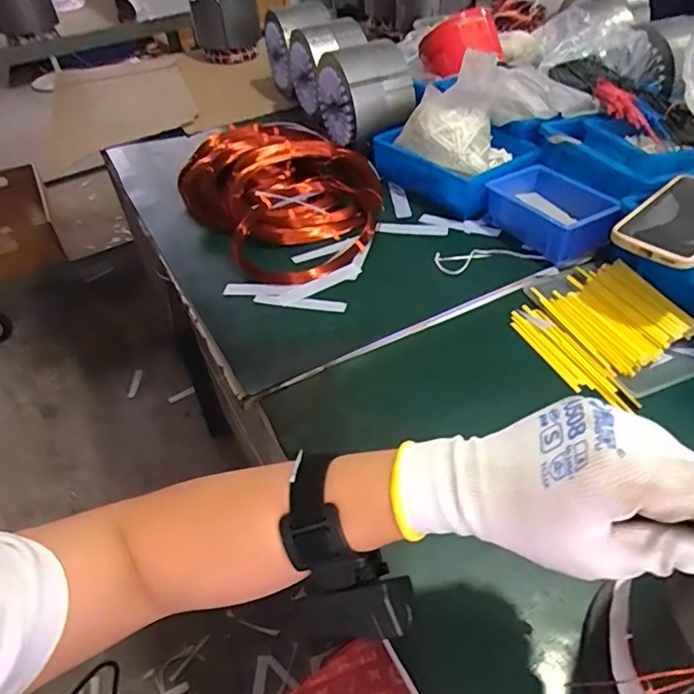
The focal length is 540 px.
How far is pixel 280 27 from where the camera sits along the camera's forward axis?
1.028 meters

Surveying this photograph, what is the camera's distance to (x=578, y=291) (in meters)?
0.601

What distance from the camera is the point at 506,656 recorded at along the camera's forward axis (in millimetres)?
384

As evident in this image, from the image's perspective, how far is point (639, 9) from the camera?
3.627ft

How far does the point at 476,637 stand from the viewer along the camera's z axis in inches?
15.32

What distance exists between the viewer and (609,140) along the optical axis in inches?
27.95

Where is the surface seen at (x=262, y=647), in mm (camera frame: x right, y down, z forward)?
(-171, 607, 1081)

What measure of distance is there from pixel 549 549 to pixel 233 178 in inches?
25.98

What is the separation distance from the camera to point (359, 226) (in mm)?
725

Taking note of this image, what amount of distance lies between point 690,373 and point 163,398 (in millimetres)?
1400

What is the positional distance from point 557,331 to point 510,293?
7.5 centimetres

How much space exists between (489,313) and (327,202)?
0.304 metres

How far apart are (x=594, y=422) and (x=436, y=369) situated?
317 mm

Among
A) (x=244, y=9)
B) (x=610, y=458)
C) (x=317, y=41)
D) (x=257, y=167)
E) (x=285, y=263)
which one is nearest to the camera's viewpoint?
(x=610, y=458)

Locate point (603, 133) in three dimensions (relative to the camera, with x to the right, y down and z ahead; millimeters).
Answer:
(342, -285, 714)

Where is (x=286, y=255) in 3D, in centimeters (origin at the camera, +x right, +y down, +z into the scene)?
(-7.9, -12.0, 70.5)

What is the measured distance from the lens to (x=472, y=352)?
0.568m

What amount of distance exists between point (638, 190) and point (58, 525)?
652 millimetres

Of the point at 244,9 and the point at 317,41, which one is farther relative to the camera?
the point at 244,9

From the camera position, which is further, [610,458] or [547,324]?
[547,324]

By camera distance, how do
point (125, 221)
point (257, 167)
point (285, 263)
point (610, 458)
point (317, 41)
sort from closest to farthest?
point (610, 458) → point (285, 263) → point (257, 167) → point (317, 41) → point (125, 221)

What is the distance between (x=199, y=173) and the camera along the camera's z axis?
78.7 centimetres

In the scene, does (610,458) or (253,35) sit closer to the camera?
(610,458)
